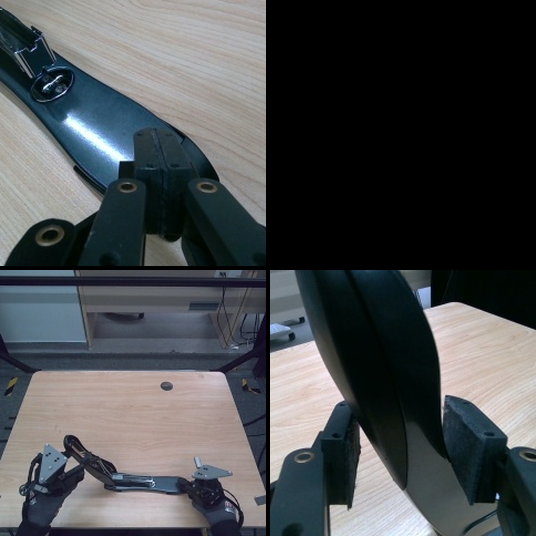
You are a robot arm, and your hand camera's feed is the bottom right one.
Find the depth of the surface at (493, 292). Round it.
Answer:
around 123 cm
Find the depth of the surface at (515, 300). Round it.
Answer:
around 116 cm
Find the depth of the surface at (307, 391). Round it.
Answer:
around 39 cm
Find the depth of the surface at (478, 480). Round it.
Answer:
around 8 cm
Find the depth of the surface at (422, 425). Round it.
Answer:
around 8 cm
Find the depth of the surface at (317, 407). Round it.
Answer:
around 36 cm
